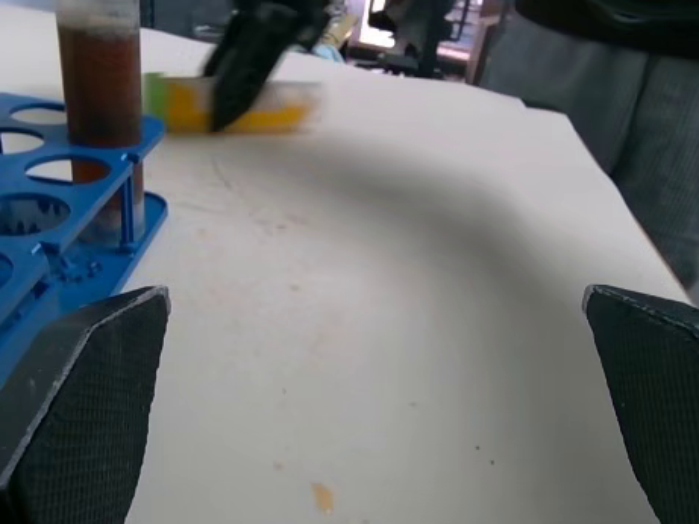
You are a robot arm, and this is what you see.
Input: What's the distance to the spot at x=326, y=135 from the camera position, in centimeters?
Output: 41.0 cm
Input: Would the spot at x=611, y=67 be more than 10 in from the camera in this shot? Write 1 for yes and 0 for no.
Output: 1
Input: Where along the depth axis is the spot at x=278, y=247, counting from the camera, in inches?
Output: 10.8 in
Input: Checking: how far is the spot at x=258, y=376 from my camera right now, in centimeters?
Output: 19.9 cm
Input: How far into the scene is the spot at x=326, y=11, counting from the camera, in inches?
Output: 13.5 in
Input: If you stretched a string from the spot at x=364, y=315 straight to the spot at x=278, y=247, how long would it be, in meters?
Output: 0.060 m
